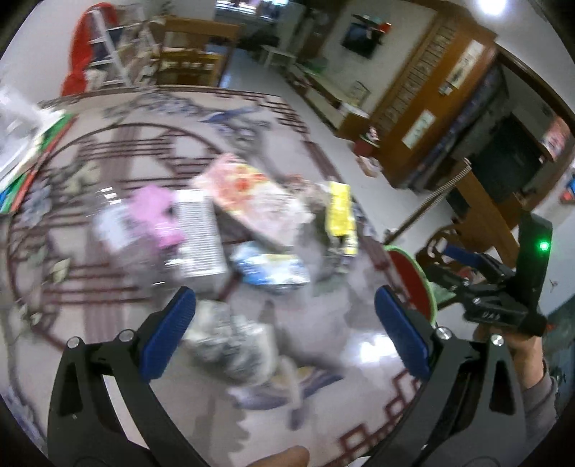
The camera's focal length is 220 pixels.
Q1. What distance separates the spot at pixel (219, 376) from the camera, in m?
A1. 0.18 m

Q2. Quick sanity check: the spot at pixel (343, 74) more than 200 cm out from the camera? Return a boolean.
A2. true

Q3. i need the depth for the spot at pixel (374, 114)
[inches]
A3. 90 in

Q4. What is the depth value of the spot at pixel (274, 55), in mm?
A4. 3441 mm

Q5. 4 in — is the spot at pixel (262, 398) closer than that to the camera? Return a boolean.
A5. false

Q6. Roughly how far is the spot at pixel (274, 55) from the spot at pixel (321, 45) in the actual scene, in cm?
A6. 105 cm

